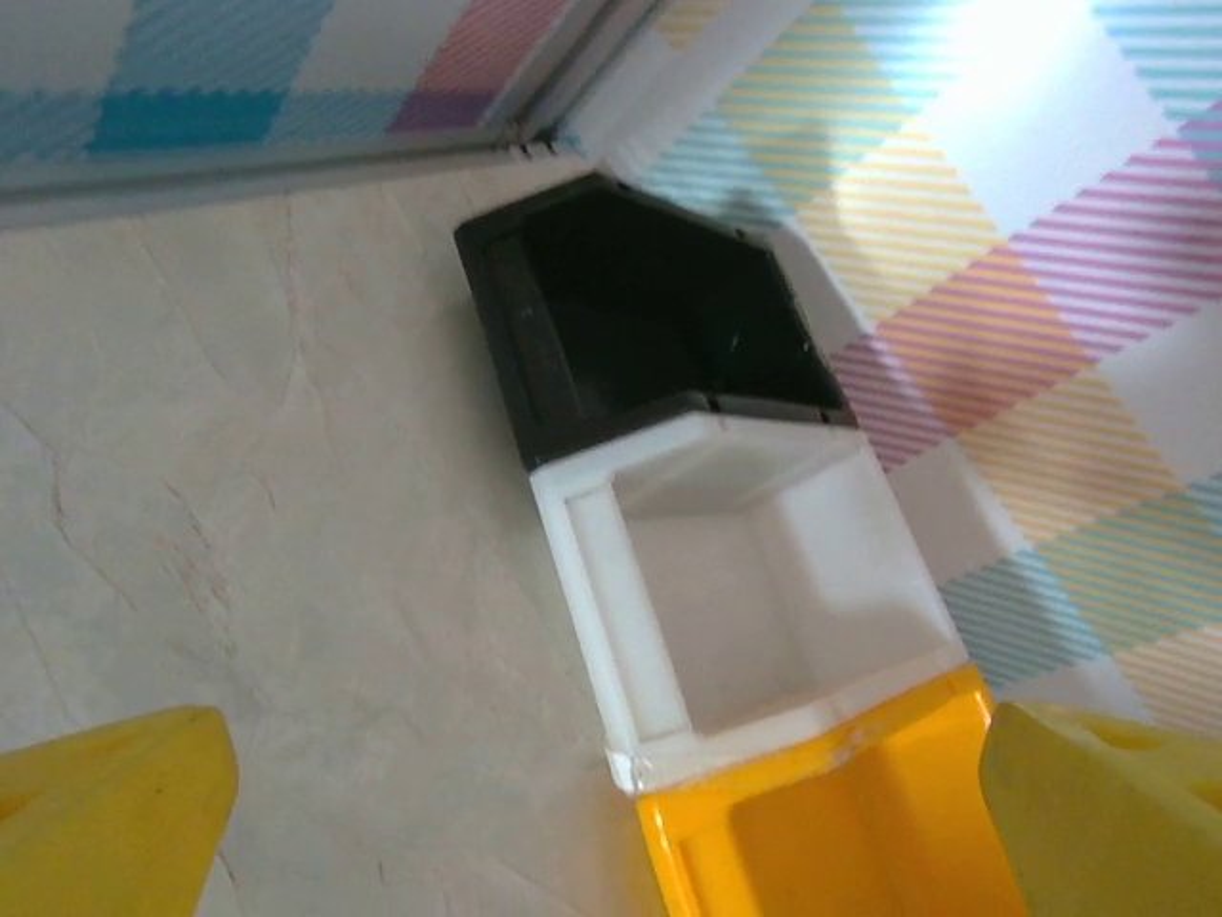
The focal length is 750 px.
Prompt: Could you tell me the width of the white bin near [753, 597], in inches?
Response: 4.7

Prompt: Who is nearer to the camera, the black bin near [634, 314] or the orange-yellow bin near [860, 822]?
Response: orange-yellow bin

